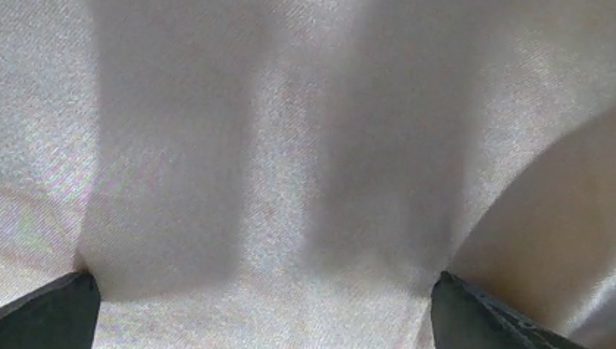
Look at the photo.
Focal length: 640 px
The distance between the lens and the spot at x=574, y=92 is 12.0 cm.
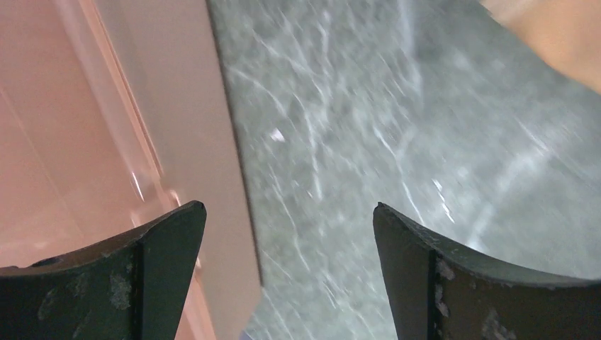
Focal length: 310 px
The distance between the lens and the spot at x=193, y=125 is 22.5 cm.
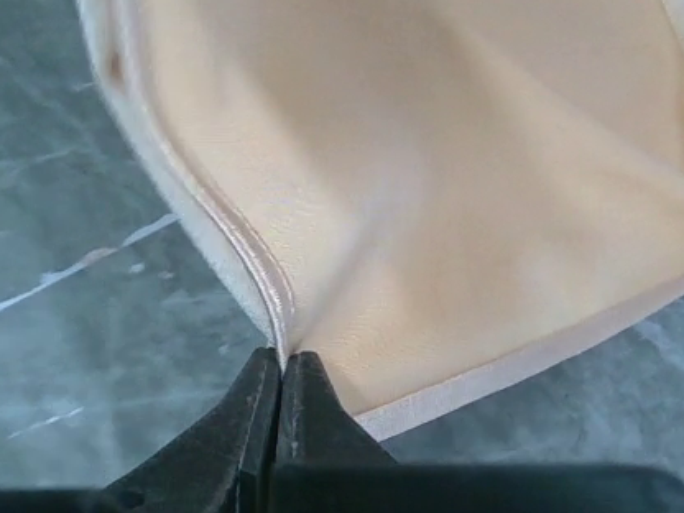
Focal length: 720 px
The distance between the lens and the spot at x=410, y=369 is 21.6 cm.
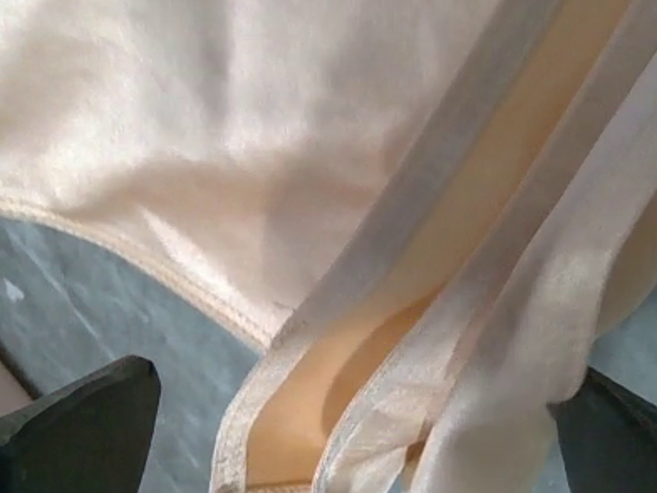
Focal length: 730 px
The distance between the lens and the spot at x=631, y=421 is 10.1 cm.
